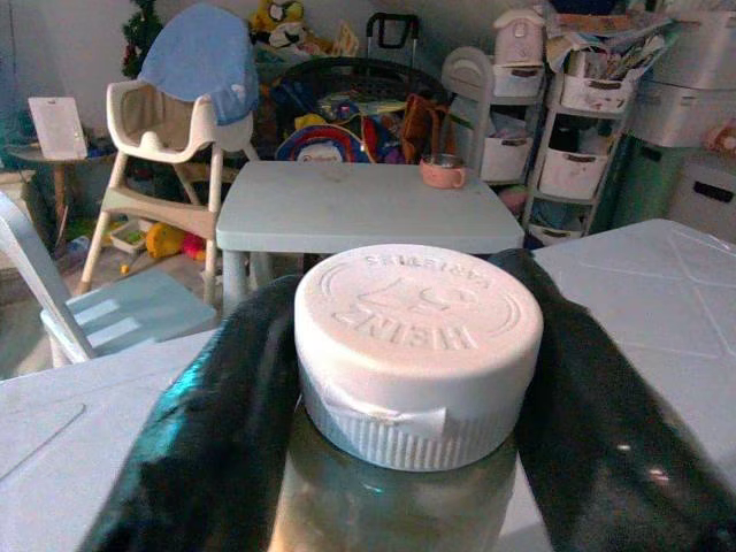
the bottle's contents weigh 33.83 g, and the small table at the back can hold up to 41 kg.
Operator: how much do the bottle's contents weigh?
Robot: the bottle's contents weigh 33.83 g.
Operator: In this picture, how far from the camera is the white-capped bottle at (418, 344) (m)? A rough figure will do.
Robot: I'd estimate 0.06 meters.
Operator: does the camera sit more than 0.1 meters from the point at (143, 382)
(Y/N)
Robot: Y
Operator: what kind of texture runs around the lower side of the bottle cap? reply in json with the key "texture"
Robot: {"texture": "vertical ridges"}
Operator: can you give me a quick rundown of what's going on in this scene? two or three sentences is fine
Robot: a pair of dark gripper fingers is around a capped bottle in the foreground, with pale tables around it. behind that is a cluttered room with a high chair draped in blue cloth, a small light blue chair, and a pile of bags and toys. storage carts and stacked bins line the right side.
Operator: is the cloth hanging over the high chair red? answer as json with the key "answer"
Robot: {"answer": "no"}
